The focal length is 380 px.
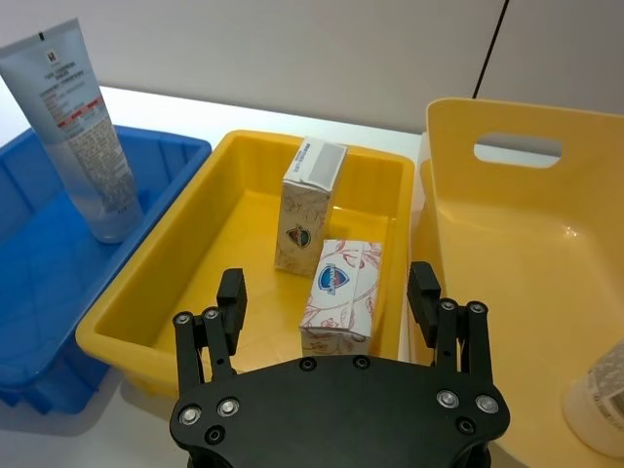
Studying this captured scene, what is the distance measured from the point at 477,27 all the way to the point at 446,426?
403 mm

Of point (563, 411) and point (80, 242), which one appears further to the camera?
point (80, 242)

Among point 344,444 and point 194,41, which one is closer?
point 344,444

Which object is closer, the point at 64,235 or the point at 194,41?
the point at 64,235

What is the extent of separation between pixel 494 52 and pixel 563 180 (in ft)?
0.49

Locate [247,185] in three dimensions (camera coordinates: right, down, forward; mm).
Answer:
(-70, -49, 400)

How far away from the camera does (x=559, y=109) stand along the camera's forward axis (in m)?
0.32

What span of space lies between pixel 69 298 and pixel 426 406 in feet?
1.02

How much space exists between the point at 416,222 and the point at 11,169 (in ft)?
1.15

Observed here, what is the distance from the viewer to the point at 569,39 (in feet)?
1.20

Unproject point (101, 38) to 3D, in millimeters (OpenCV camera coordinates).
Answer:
(-282, -258, 504)

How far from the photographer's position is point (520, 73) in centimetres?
40.1

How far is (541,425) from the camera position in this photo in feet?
0.84

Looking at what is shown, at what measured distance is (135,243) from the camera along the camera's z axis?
264 mm

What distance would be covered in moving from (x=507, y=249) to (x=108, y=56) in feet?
1.83

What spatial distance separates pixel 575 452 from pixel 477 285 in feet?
0.44

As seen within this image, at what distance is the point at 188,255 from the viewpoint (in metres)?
0.32

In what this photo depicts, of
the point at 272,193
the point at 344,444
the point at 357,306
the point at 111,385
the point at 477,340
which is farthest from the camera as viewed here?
the point at 272,193

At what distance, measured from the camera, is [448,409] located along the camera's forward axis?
104 mm

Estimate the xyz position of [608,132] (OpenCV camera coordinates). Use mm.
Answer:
(256, -87, 328)

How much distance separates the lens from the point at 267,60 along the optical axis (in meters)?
0.47

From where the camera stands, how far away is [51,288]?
32.1cm

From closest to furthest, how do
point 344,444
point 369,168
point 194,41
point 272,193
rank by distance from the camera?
point 344,444
point 369,168
point 272,193
point 194,41
